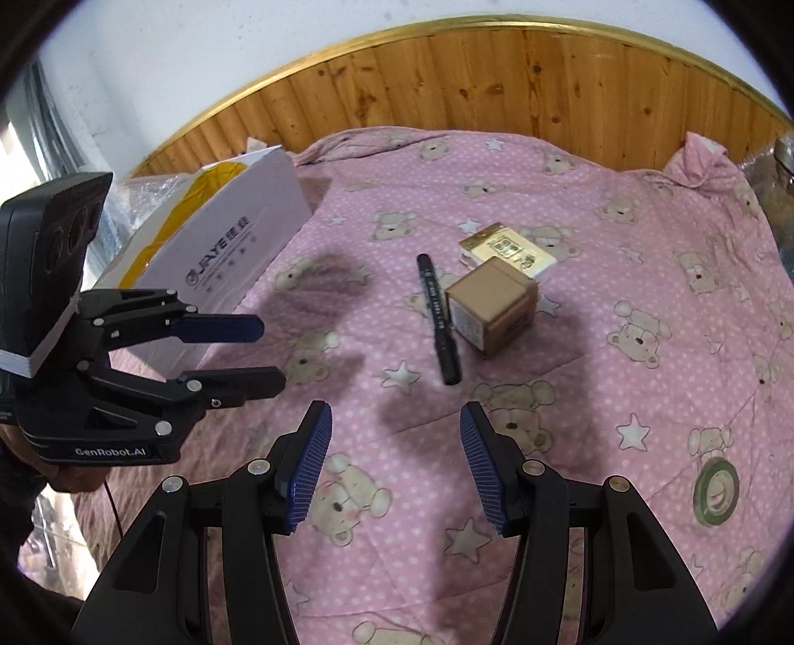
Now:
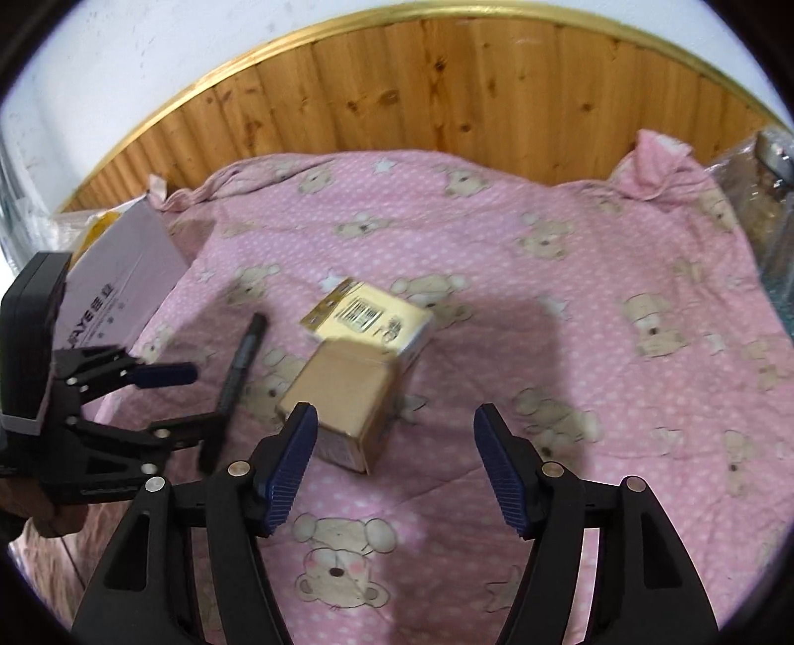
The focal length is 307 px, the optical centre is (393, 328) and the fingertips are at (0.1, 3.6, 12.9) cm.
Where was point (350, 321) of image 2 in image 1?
[498, 250]
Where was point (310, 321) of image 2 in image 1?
[468, 243]
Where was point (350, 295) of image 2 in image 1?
[499, 233]
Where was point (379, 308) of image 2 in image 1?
[519, 245]
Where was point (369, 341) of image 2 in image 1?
[512, 265]
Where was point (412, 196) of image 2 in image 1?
[518, 170]
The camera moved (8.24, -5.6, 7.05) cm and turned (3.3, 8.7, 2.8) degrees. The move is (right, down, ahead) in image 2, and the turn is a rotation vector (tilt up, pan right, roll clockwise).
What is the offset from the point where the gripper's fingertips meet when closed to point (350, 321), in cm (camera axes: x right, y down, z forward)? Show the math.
Same point in image 1: (498, 250)
Lens distortion: too large to triangulate
Depth ≈ 19.4 cm
Right of the camera = (x − centre x) × depth ÷ focal length = (350 − 393) × 19.4 ÷ 307 = -2.7 cm
Down from the camera = (y − centre y) × depth ÷ focal length = (321 − 328) × 19.4 ÷ 307 = -0.4 cm
Offset = (right, down, depth) − fingertips = (-2.7, -0.4, 19.4) − (0.1, 3.6, 12.9) = (-2.8, -4.0, 6.5) cm
Between the fingers? no
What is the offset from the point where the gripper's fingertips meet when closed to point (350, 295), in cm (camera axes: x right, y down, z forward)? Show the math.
Same point in image 1: (499, 233)
Lens distortion: too large to triangulate
Depth ≈ 21.0 cm
Right of the camera = (x − centre x) × depth ÷ focal length = (350 − 393) × 21.0 ÷ 307 = -2.9 cm
Down from the camera = (y − centre y) × depth ÷ focal length = (295 − 328) × 21.0 ÷ 307 = -2.3 cm
Offset = (right, down, depth) − fingertips = (-2.9, -2.3, 21.0) − (0.1, 3.6, 12.9) = (-3.0, -5.9, 8.1) cm
Between the fingers? no
